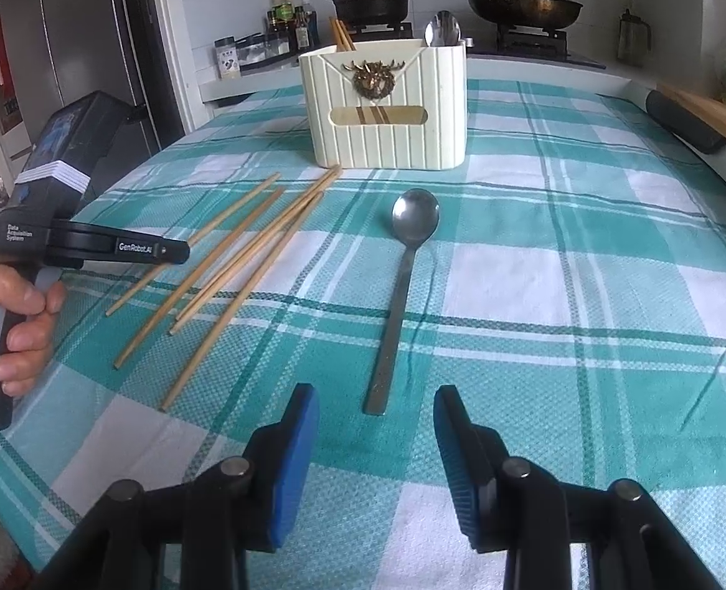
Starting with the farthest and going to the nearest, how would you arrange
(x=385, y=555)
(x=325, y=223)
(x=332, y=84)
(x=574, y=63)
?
1. (x=574, y=63)
2. (x=332, y=84)
3. (x=325, y=223)
4. (x=385, y=555)

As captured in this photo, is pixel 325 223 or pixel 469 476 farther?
pixel 325 223

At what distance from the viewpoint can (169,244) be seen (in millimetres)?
213

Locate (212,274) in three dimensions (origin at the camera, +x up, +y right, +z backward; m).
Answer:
(0.015, -0.114, -0.273)

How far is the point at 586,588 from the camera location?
9.1 cm

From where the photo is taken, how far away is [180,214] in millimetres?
362

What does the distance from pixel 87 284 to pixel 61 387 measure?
0.421 feet

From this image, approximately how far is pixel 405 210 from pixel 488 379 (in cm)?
14.5

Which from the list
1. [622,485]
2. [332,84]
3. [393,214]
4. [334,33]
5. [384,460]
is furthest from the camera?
[334,33]

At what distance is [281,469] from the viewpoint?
7.9 cm

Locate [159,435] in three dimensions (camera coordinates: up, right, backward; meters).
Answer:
(-0.072, -0.105, -0.168)

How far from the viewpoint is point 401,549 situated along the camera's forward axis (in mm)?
120

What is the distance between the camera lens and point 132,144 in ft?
3.083

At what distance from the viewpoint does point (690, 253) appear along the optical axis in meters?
0.225

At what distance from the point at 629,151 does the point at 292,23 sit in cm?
116.0

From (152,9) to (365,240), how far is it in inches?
35.83

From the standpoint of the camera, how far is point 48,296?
170mm

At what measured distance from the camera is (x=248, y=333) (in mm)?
218

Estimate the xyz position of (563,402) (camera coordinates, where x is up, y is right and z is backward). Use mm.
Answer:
(-51, 96, -160)

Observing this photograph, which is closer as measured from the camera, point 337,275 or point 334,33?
point 337,275

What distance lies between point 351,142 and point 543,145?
233 mm

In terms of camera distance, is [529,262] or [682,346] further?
[529,262]

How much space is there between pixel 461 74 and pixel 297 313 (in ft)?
0.862
